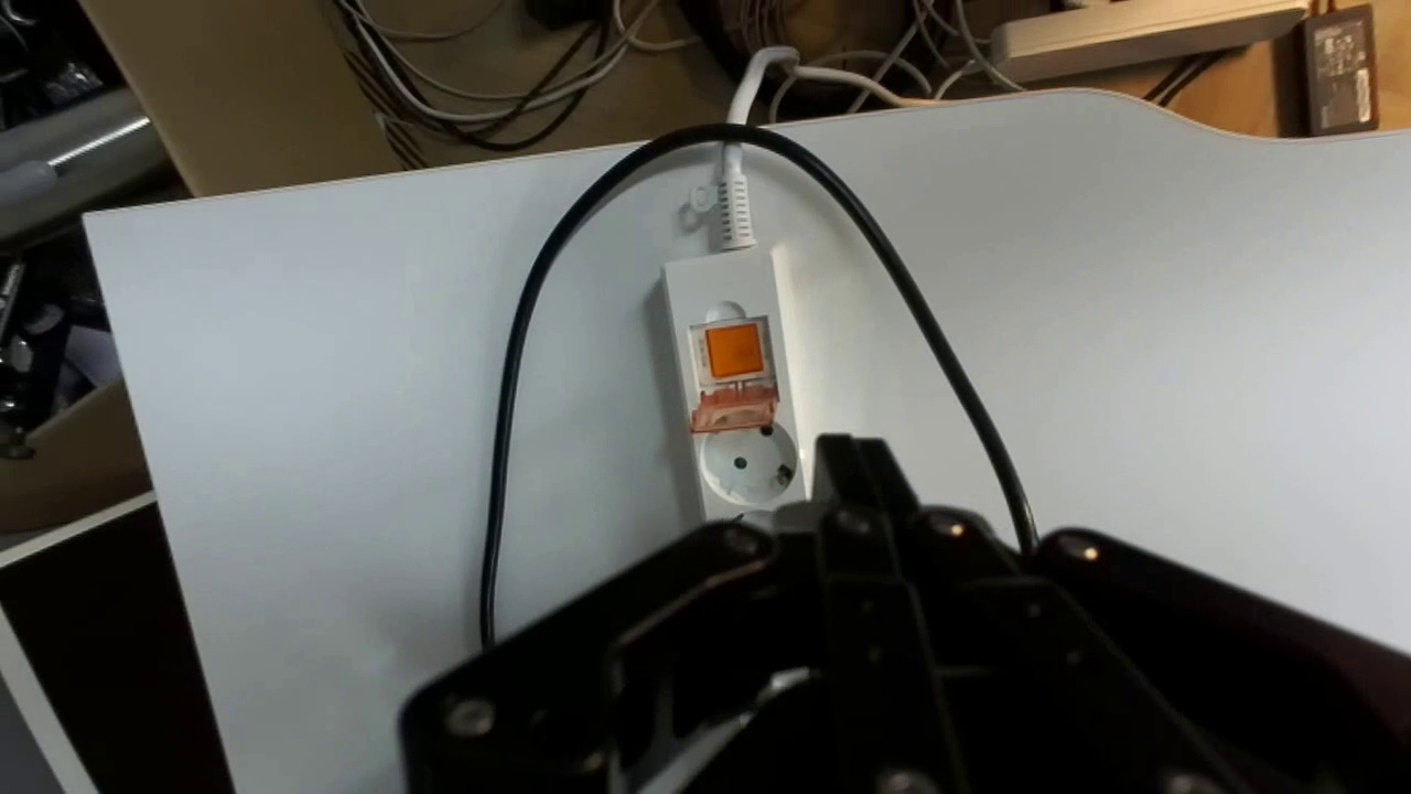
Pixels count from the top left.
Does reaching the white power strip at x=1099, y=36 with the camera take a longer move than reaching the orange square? Yes
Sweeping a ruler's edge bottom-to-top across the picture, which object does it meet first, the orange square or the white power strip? The orange square
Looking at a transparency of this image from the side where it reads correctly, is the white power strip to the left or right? Right
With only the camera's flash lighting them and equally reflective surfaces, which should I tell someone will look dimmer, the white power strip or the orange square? The white power strip
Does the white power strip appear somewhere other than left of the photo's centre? Yes
